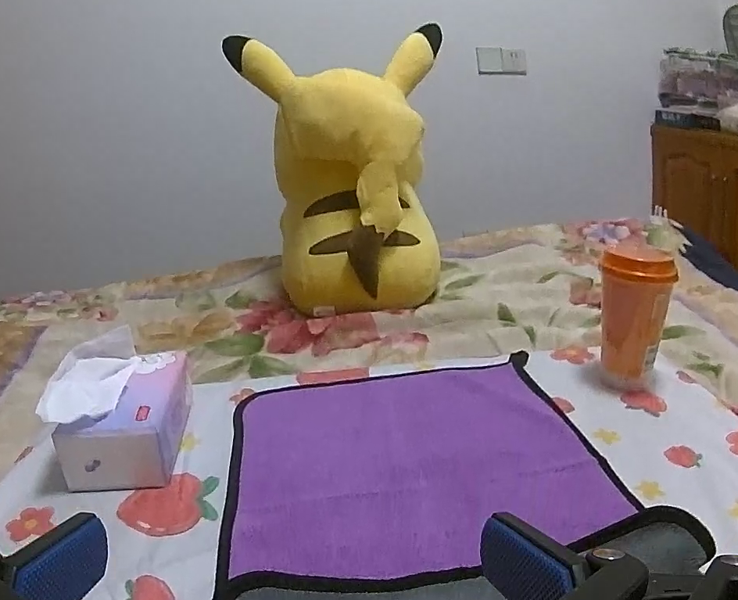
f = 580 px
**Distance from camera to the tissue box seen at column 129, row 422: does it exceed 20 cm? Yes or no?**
yes

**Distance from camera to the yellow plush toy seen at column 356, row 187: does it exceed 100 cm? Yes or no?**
no

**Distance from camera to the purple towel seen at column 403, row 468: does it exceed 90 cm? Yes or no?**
no

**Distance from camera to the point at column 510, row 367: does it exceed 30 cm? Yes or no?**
yes

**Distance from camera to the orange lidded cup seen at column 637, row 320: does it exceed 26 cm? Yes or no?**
yes

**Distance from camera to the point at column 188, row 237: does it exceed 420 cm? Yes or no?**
no

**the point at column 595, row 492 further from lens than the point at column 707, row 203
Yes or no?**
no

